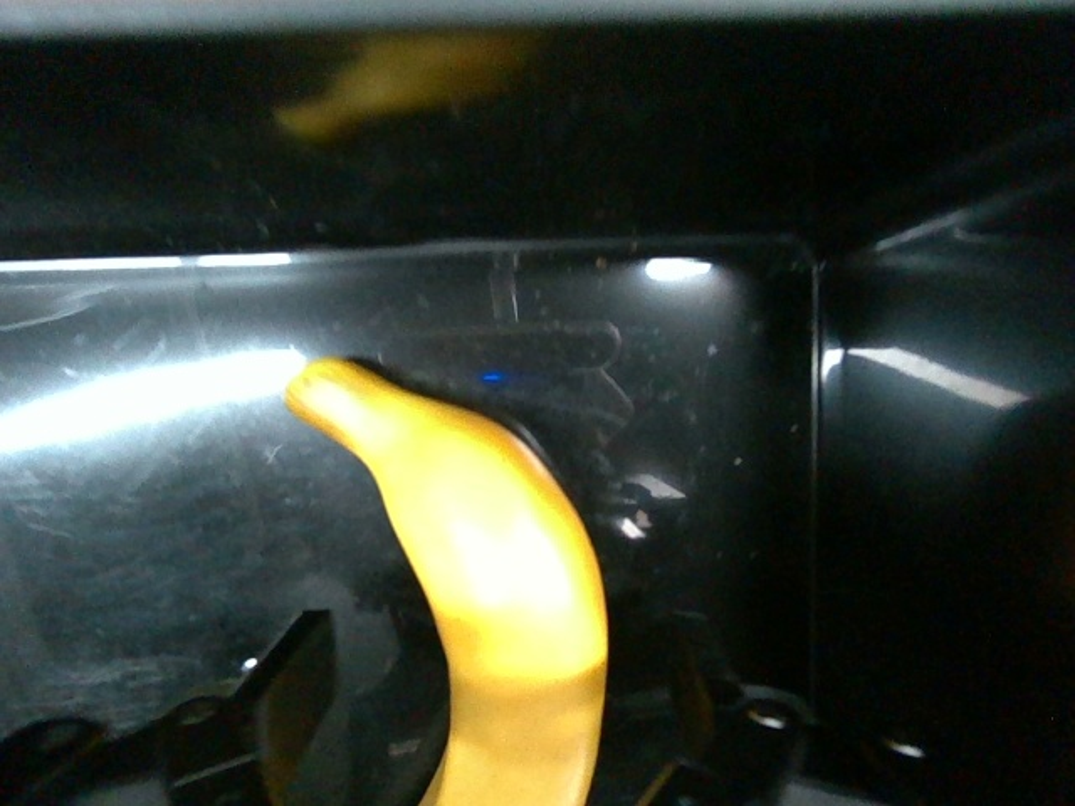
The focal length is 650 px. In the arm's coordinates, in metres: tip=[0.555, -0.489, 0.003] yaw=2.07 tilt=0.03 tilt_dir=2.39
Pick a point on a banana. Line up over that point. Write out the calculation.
Banana: at (486, 586)
Spot straight below the gripper: (502, 656)
Error right in the picture ≈ -0.002 m
Error up in the picture ≈ 0.028 m
Picture right, in the arm's axes = (cos(yaw), sin(yaw)) = (cos(2.07), sin(2.07)) = (-0.479, 0.878)
Picture up, in the arm's axes = (-sin(yaw), cos(yaw)) = (-0.878, -0.479)
Move = error right × picture right + error up × picture up = -0.002 × (-0.479, 0.878) + 0.028 × (-0.878, -0.479) = (-0.024, -0.015) m
Goal = tip + move = (0.555, -0.489) + (-0.024, -0.015) = (0.531, -0.504) m
Distance to move = √((-0.024)² + (-0.015)²) = 0.028 m
Already lined up (within 0.02 m)? 0.028 ≥ 0.02, so no
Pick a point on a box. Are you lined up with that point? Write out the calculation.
Box: at (133, 502)
Spot straight below the gripper: (502, 656)
Error right in the picture ≈ -0.094 m
Error up in the picture ≈ 0.040 m
Picture right, in the arm's axes = (cos(yaw), sin(yaw)) = (cos(2.07), sin(2.07)) = (-0.479, 0.878)
Picture up, in the arm's axes = (-sin(yaw), cos(yaw)) = (-0.878, -0.479)
Move = error right × picture right + error up × picture up = -0.094 × (-0.479, 0.878) + 0.040 × (-0.878, -0.479) = (0.010, -0.102) m
Goal = tip + move = (0.555, -0.489) + (0.010, -0.102) = (0.565, -0.591) m
Distance to move = √(0.010² + (-0.102)²) = 0.102 m
Lined up (within 0.02 m)? 0.102 ≥ 0.02, so no
